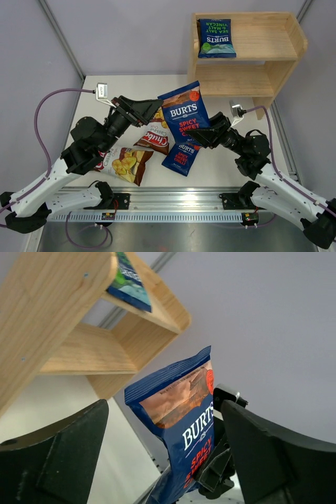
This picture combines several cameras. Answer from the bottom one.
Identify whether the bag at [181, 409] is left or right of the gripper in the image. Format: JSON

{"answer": "right"}

